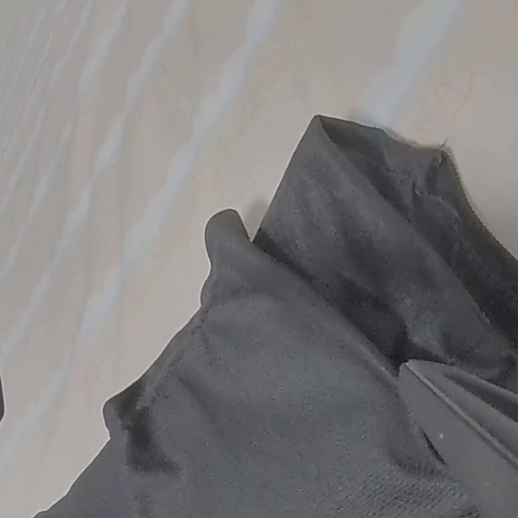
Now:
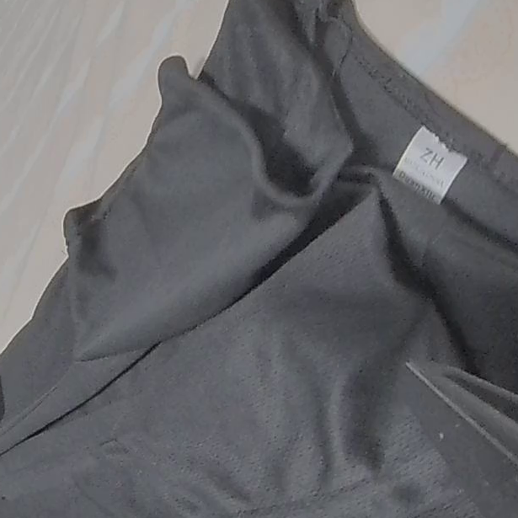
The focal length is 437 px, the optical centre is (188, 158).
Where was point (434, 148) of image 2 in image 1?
out of view
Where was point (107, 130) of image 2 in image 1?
[128, 286]
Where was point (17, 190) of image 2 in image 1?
[28, 326]
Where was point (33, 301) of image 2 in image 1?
[68, 465]
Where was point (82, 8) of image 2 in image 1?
[72, 113]
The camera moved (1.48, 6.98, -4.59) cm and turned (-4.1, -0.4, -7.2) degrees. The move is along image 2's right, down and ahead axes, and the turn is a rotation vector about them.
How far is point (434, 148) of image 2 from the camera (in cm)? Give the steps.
Match in image 1: out of view, so can't triangulate
Estimated depth ≈ 12.9 cm
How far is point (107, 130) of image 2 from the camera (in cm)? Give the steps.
Match in image 1: (128, 286)
Lens distortion: small
With the camera's turn undone = (128, 286) rotated by (4.1, 0.4, 7.2) degrees = (119, 245)
Parallax in y = 245 − 130 = 115 px
Pixels from centre = 245 − 158 = 87 px
Depth = (focal length × move down − pixels from centre × move ahead) / parallax = (437 × 6.98 − 87 × (-4.59)) / 115 = (3050.26 − (-399.33)) / 115 = 3449.59 / 115 = 30.0 cm
